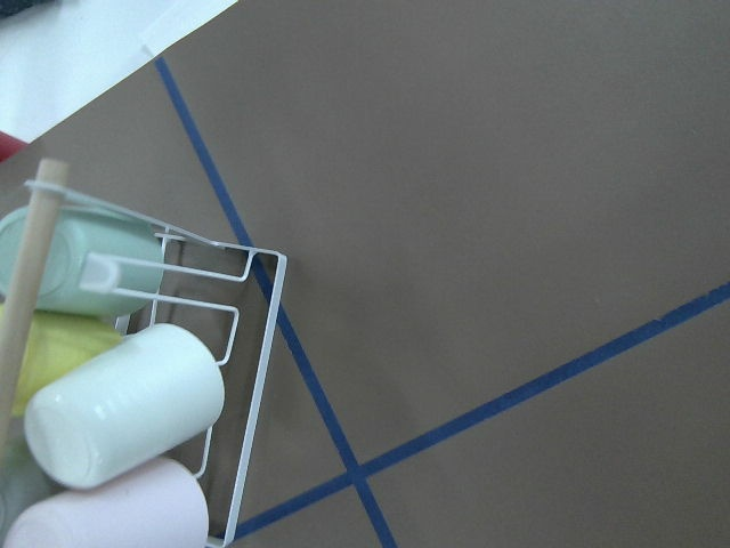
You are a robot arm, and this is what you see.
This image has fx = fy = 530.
The spot at column 33, row 441 has a depth from the camera of 10.7 inches.
The spot at column 668, row 523 has a depth from the camera of 13.1 inches.
The spot at column 621, row 504 has a depth from the camera of 13.4 inches.
The spot at column 496, row 356 has a depth from the camera of 14.6 inches.
The spot at column 43, row 458 has a depth from the camera of 10.7 inches.
The spot at column 373, row 199 has a depth from the camera of 16.0 inches.
The real-world distance between the spot at column 373, row 199 and the spot at column 379, row 403 is approximately 6.0 inches.
